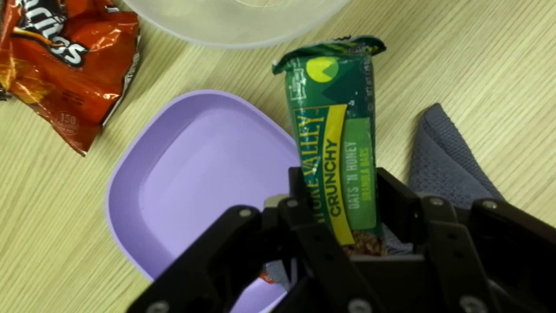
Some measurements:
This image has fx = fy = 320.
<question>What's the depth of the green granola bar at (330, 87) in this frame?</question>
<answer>Looks like 138 millimetres.</answer>
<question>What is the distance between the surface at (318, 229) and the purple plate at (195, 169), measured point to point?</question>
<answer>About 219 millimetres.</answer>
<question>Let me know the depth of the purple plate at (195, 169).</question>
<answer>Approximately 302 millimetres.</answer>
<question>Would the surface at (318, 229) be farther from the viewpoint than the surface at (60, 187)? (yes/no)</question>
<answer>no</answer>
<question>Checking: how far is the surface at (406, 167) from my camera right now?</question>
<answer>272 millimetres from the camera.</answer>
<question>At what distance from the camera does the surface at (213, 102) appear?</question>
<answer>Somewhere near 287 millimetres.</answer>
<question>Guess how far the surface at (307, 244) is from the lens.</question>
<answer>The depth is 95 millimetres.</answer>
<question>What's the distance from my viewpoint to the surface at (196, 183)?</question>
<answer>Close to 304 millimetres.</answer>
